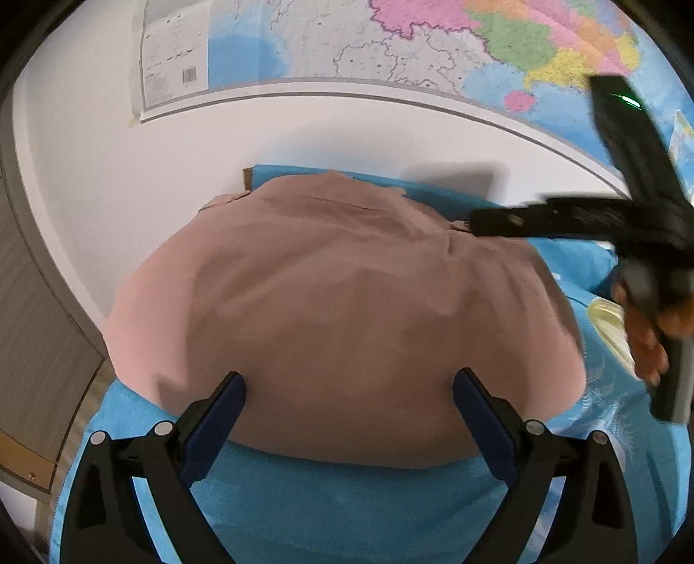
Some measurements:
[request] From this vantage point, how far off is the blue sheet seen at (330, 508)?
(A) 22.0cm
(B) 46.7cm
(C) 99.4cm
(D) 10.3cm
[reply] D
[request] Taking the pink-brown shirt seen at (338, 313) as the closer one, how much farther is the point at (254, 173)?
(A) 15.4cm
(B) 22.1cm
(C) 10.8cm
[reply] A
[request] Farther one, the point at (129, 375) or the point at (192, 124)?
(A) the point at (129, 375)
(B) the point at (192, 124)
[reply] B
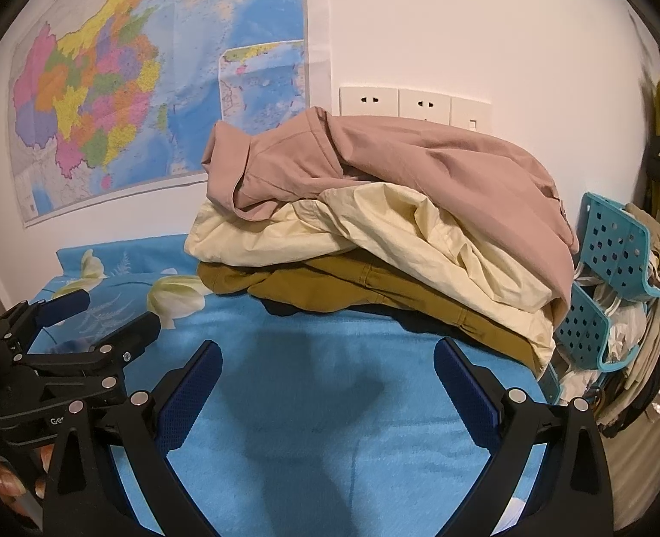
[request] From this vantage point, how far off is the blue tulip-print sheet seen at (326, 420)?
(A) 9.4cm
(B) 20.2cm
(C) 93.9cm
(D) 43.6cm
[reply] B
[request] Taking the point at (308, 419) as the closer one, how much farther is the point at (169, 287)?
(A) 30.8cm
(B) 7.3cm
(C) 3.6cm
(D) 15.0cm
[reply] D
[request] Farther one, the point at (276, 466) or the point at (456, 320)?
(A) the point at (456, 320)
(B) the point at (276, 466)
[reply] A
